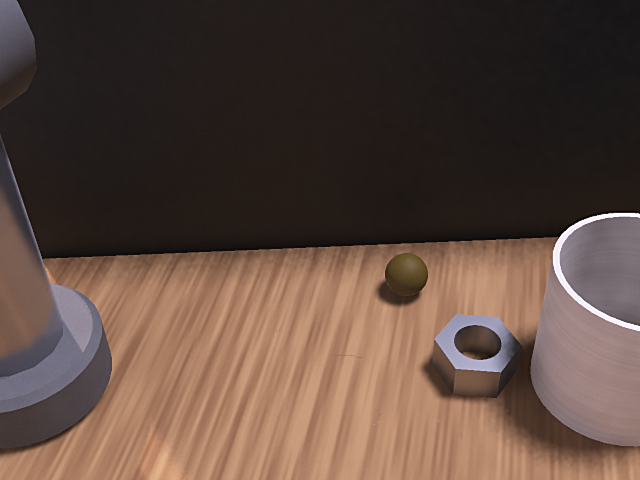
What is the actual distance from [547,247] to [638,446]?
0.148m

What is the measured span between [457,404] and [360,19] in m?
0.203

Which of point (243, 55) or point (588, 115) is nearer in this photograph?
point (243, 55)

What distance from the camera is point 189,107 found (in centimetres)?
44.8

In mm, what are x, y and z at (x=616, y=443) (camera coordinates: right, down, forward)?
(143, 98, 396)

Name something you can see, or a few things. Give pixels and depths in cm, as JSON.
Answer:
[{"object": "nut", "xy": [481, 341], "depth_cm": 43.9}]

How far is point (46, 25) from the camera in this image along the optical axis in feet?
1.363

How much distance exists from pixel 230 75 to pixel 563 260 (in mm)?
197

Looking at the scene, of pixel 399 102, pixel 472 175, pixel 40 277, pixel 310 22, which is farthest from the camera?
pixel 472 175

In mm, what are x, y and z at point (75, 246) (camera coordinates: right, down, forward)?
(-152, 4, 510)

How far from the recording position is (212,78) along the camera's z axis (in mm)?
437

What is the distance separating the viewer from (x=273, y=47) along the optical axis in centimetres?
42.7

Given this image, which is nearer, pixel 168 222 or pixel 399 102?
pixel 399 102

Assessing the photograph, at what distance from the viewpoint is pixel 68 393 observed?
0.399 m

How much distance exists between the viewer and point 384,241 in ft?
1.688

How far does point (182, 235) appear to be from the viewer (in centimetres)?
50.7

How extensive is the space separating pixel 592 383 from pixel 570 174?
0.495ft

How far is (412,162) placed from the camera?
47.6 centimetres
